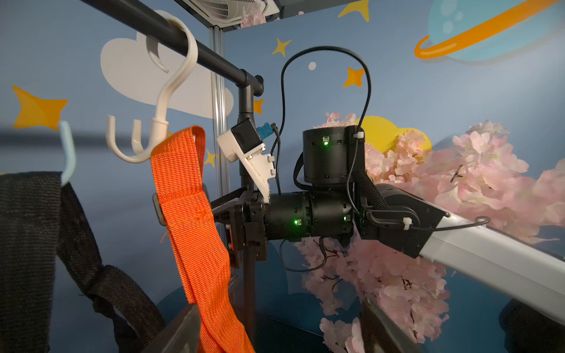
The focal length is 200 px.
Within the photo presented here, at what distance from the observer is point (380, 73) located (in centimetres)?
51.8

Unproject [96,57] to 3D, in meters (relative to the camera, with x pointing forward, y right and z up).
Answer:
(0.369, -0.340, 0.233)

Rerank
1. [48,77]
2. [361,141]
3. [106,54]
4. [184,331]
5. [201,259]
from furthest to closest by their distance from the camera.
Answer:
[106,54], [48,77], [361,141], [201,259], [184,331]

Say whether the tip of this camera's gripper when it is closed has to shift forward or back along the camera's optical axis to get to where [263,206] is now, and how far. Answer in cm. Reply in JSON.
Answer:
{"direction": "forward", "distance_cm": 12.2}

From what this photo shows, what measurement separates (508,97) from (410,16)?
27.6 cm

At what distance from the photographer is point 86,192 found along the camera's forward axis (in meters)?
0.373

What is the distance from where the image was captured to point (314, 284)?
1.893 ft

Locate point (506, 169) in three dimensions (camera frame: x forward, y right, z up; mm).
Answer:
(247, 285, 25)

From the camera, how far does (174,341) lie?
0.070 m

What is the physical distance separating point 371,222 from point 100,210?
0.493 meters

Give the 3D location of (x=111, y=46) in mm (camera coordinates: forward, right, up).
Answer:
(389, -328, 266)

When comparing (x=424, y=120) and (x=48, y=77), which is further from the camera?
(x=424, y=120)

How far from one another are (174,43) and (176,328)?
0.675 feet

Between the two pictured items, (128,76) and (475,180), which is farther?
(128,76)

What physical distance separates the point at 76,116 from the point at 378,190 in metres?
0.506

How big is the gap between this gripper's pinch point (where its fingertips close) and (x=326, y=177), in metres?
0.153

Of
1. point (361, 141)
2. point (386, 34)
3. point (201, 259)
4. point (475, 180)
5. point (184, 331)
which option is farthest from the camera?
point (386, 34)

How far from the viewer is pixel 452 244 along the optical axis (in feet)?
0.683

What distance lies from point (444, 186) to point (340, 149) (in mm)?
176

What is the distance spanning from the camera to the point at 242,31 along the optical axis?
625 mm

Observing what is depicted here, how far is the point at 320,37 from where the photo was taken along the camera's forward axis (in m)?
0.551

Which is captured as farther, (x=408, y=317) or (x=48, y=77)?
(x=48, y=77)

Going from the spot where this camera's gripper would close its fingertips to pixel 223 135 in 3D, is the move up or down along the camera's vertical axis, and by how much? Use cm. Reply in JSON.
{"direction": "up", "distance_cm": 10.6}

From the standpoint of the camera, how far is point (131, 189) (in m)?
0.449

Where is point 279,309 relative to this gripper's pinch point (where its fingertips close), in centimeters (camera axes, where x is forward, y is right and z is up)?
(66.5, 0.4, -37.6)

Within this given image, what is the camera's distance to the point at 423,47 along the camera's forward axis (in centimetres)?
47.5

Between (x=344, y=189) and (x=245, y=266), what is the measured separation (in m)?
0.136
